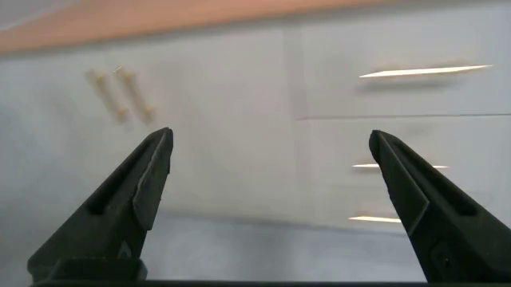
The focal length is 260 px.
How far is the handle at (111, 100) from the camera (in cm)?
61.3
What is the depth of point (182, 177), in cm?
82.6
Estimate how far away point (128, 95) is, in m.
0.627
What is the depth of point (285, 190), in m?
0.766
